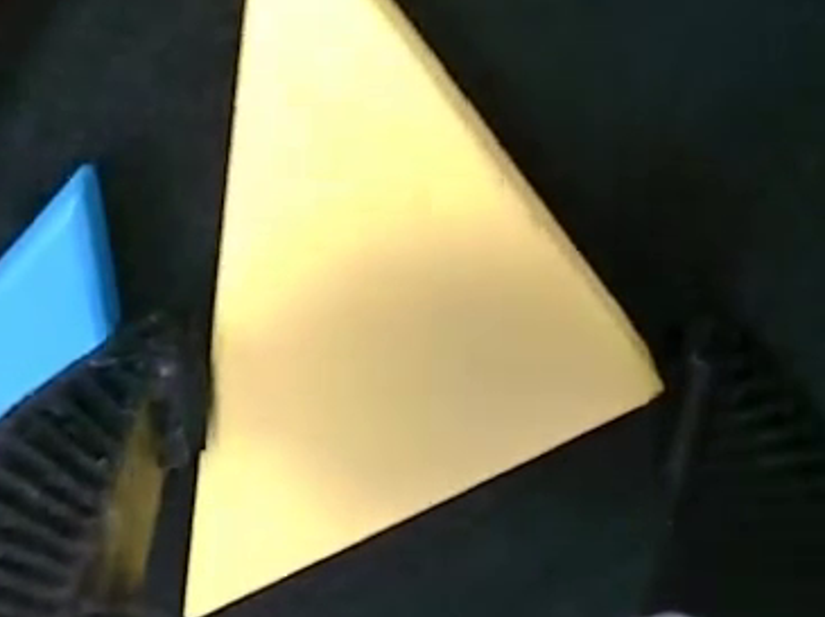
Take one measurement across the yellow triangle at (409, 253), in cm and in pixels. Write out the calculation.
True size ≈ 4.0 cm
Edge pixels: (222, 235), (593, 271)
Size in the image = sqrt((593 - 222)^2 + (271 - 235)^2) = 373 px
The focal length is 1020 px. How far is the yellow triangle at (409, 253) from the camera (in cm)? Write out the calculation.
Distance from the camera = focal length * true size / size in the image = 1020 * 4.0 / 373 = 10.9 cm
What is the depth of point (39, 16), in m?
0.104
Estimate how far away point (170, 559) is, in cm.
14.9
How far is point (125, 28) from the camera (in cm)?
10.4
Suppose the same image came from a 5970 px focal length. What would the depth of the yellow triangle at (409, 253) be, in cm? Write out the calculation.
Distance from the camera = focal length * true size / size in the image = 5970 * 4.0 / 373 = 64.0 cm
